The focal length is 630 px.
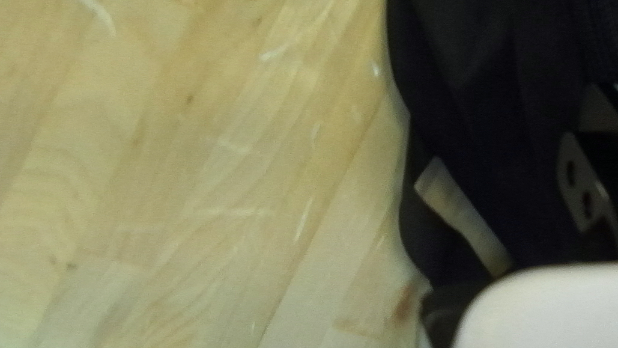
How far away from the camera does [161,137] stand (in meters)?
0.235

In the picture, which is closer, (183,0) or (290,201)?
(183,0)

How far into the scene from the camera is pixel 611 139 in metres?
0.141

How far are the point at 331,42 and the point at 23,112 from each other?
11.1 cm

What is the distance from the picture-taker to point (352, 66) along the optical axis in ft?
0.828

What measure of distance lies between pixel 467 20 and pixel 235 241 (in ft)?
0.411

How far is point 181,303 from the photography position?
0.259 metres

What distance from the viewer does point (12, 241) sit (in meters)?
0.230

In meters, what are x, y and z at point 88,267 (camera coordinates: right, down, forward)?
(-0.079, 0.033, 0.242)

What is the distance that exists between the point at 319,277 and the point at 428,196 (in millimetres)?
60

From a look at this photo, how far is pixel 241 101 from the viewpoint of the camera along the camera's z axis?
241mm

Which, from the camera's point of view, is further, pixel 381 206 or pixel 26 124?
pixel 381 206

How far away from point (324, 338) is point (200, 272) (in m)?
0.067

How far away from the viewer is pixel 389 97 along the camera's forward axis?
262mm

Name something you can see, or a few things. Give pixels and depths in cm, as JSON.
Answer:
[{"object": "pale tag", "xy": [459, 213], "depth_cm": 28.9}]

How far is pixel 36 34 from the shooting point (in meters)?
0.211

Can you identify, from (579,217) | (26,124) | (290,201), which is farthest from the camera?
(290,201)

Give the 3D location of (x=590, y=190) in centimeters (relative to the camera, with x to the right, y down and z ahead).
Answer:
(6.2, 0.4, 13.3)
